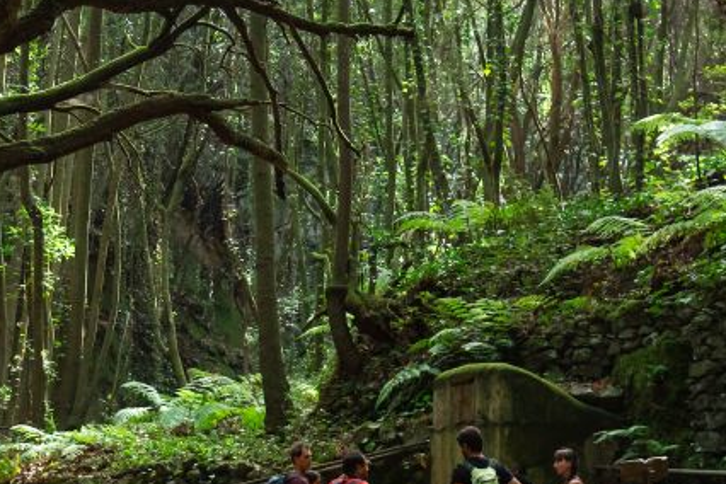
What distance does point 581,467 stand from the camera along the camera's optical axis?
376 inches

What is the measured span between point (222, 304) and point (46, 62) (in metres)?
15.7

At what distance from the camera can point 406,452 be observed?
10.3 meters

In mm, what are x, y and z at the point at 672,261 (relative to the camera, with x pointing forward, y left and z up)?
(11495, -3027, -212)

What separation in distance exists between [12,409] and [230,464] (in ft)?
26.4

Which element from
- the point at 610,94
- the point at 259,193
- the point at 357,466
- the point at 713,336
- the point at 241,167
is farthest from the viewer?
the point at 241,167

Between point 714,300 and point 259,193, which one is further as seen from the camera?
point 259,193

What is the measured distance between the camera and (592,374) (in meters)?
10.9

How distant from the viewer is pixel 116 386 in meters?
25.1

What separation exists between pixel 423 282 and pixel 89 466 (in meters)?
4.41

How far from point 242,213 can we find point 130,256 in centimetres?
458

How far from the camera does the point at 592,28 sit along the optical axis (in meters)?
15.2

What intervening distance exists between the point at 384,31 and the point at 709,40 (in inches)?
868

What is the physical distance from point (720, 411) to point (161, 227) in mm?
12110

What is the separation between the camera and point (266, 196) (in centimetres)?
1275

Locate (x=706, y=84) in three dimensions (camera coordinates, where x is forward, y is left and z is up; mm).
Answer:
(26414, -7606, 3480)

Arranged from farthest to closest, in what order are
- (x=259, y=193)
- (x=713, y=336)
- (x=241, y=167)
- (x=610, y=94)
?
(x=241, y=167) → (x=610, y=94) → (x=259, y=193) → (x=713, y=336)

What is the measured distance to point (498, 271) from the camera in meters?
13.0

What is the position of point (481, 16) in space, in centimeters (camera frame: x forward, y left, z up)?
(2910, -290, 563)

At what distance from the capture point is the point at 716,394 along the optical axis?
10.0 m

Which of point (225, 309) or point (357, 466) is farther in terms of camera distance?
point (225, 309)

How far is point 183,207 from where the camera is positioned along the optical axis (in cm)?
3121

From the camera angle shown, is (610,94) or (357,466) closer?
(357,466)
